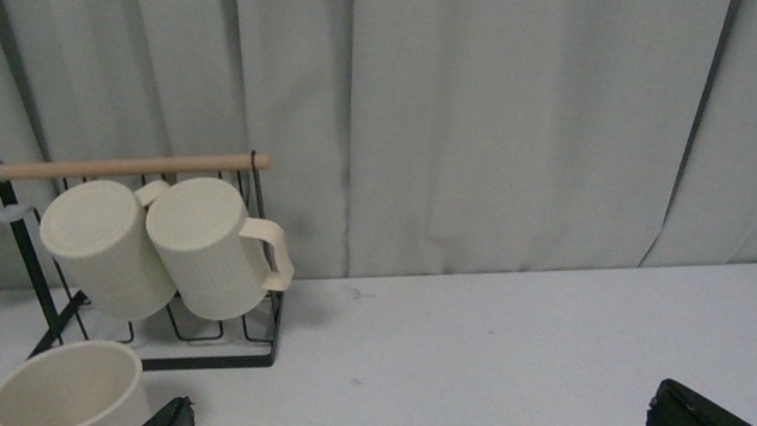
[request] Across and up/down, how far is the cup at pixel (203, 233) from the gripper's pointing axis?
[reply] Left: 11.9 cm, down: 11.0 cm
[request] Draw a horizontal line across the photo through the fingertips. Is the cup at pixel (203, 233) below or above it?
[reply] Above
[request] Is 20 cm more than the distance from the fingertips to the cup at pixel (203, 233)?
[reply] No
